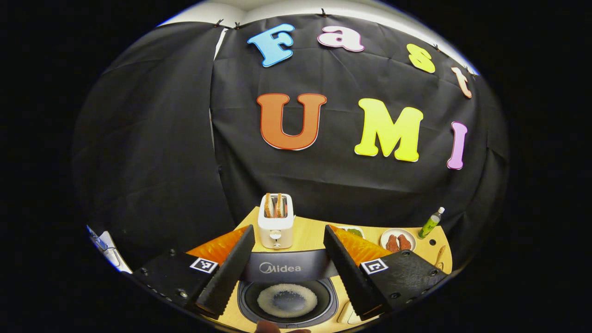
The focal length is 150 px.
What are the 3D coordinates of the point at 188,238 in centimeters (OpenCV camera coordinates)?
(-59.7, 44.2, 57.1)

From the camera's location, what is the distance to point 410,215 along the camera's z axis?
64.2cm

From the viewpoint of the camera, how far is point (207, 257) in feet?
0.238

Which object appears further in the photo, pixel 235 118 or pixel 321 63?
pixel 235 118

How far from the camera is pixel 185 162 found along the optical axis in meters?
0.543

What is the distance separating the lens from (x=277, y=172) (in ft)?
2.281

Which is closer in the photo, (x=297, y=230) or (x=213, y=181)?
(x=297, y=230)

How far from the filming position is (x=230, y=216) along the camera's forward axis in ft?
2.689

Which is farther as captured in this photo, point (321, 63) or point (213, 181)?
point (213, 181)

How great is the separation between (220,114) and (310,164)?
0.523m

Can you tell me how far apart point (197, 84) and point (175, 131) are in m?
0.278

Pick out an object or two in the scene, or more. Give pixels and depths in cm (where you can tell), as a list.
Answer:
- open rice cooker [286,296]
- counter [314,233]: 56.2 cm
- toaster [275,221]: 42.3 cm

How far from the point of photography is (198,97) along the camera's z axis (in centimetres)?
50.9

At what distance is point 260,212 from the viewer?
466 millimetres

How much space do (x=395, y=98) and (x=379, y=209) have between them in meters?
0.631

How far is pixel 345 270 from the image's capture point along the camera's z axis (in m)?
0.075

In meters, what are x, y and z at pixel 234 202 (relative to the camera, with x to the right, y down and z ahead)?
(-0.377, 0.230, 0.823)

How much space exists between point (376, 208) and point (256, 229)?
0.601m
